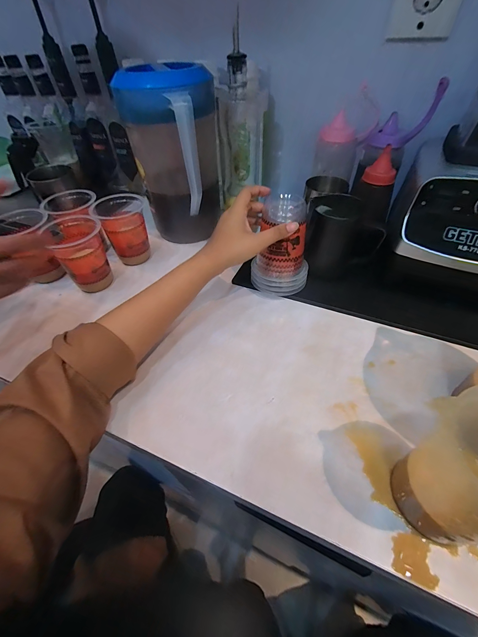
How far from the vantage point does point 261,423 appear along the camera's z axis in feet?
1.04

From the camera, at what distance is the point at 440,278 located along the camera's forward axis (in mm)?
395

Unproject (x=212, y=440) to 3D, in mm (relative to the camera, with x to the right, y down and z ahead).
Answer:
(-29, 135, 305)

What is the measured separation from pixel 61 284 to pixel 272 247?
38.4cm

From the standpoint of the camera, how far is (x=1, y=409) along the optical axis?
251 millimetres

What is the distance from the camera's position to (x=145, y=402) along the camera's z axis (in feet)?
1.10

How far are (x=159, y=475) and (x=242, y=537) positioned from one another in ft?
1.44

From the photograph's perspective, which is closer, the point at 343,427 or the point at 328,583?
the point at 343,427

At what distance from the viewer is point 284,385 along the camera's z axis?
34.9 centimetres

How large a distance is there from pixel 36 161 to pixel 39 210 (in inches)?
14.31

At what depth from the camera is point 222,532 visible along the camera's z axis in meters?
0.95

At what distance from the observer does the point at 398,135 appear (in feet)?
1.48

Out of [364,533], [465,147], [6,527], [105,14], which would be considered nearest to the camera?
[6,527]

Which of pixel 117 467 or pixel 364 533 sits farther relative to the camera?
pixel 117 467

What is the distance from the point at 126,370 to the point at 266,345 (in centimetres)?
18.7

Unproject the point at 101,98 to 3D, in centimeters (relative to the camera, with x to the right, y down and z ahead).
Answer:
(-32.2, -51.6, 64.3)

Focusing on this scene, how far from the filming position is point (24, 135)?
678mm

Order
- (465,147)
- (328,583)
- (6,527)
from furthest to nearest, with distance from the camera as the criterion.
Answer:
(328,583) → (465,147) → (6,527)

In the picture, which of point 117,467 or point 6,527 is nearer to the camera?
point 6,527

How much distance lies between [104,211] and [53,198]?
12.2 centimetres

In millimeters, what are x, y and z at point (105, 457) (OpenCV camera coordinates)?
(-328, 342, 675)

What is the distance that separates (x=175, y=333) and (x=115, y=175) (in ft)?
1.89

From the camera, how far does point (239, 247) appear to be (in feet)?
1.17
